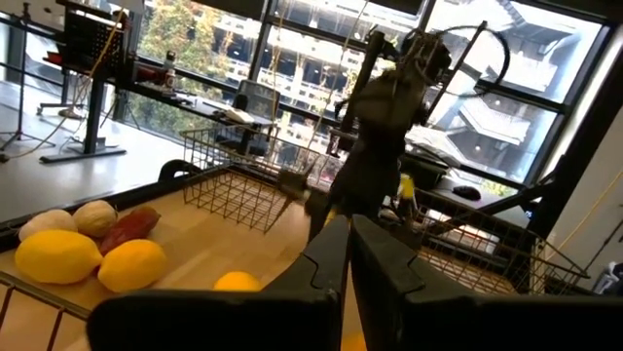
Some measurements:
Q: How far is point x=233, y=26 from point x=501, y=218 (metres)?
A: About 3.39 m apart.
Q: Point x=282, y=20 and point x=249, y=249: which one is nearer to the camera?
A: Point x=249, y=249 is closer.
Q: need distance point x=28, y=143 to point x=249, y=249
Use metres.
A: It's about 3.15 m.
Q: distance from camera to point x=30, y=46 (metres)?
A: That's 3.26 m.
Q: How far away does point x=501, y=218 sit from the point where this was shot (metres)?
A: 0.75 m from the camera.
Q: What's the range from the camera to point x=233, y=26 (metres)?
A: About 3.35 m from the camera.
Q: How much farther from the viewer is point x=326, y=26 than point x=28, y=143 (metres)?
A: I'd say 0.69 m.
